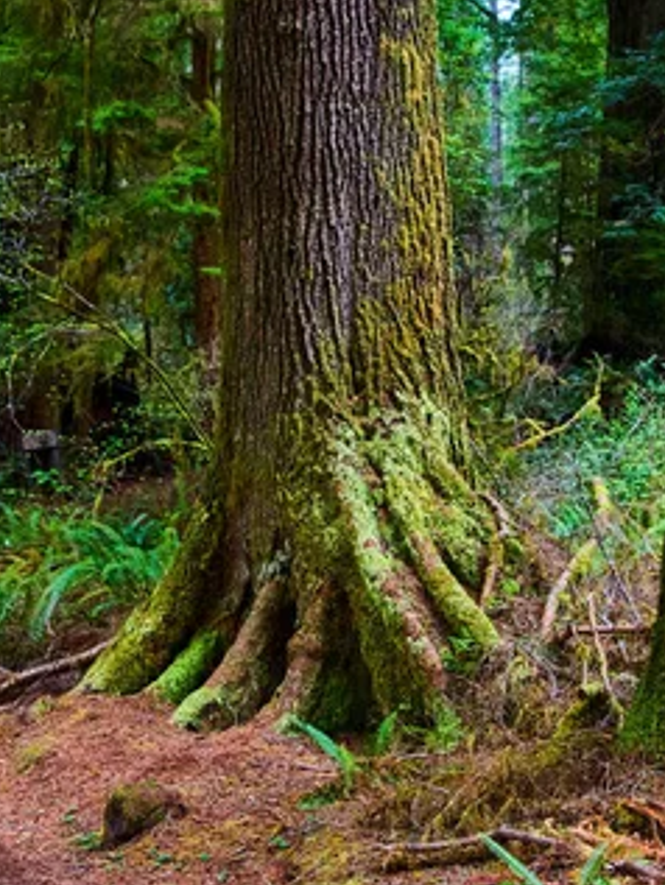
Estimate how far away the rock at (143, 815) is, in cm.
456.6
